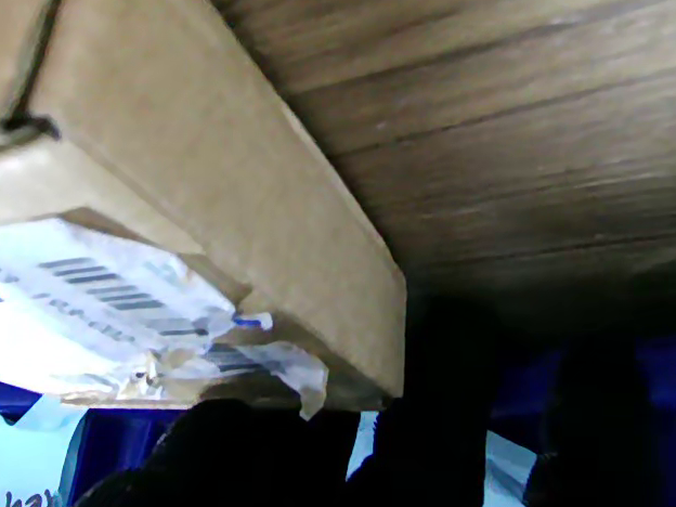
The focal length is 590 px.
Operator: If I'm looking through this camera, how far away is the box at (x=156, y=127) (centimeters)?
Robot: The depth is 5.9 centimeters.
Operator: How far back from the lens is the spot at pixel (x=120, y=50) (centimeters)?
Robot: 5.5 centimeters or so.
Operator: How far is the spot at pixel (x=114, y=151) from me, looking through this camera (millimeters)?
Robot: Looks like 53 millimeters.
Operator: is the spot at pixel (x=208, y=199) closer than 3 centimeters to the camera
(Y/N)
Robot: N
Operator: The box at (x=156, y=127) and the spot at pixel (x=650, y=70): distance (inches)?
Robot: I'd say 2.6 inches.
